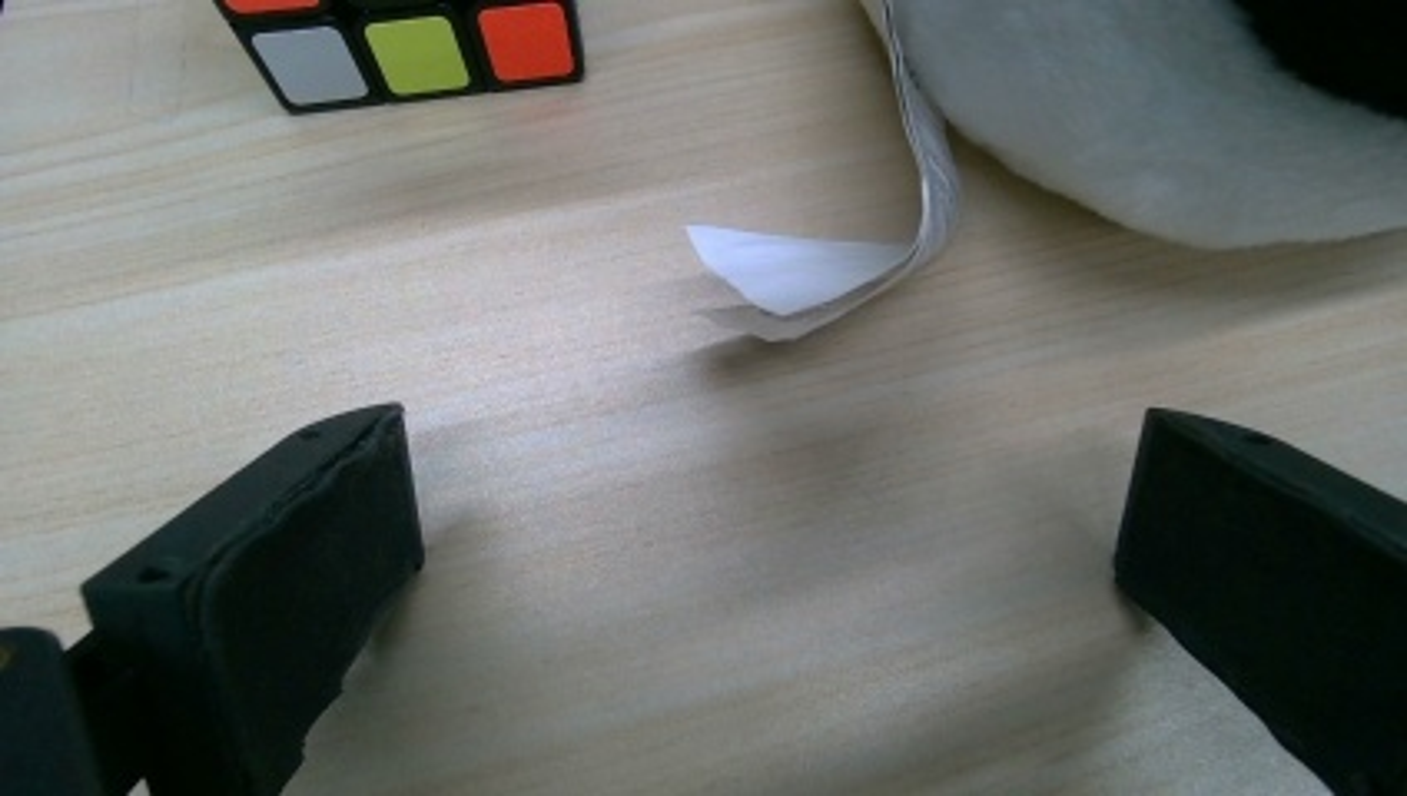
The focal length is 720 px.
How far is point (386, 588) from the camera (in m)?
0.077
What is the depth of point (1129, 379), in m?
0.109
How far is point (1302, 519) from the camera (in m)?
0.064
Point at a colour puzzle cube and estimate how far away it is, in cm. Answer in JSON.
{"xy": [343, 54], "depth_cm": 12.2}
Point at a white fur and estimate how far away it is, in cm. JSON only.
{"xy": [1126, 97], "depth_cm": 8.1}
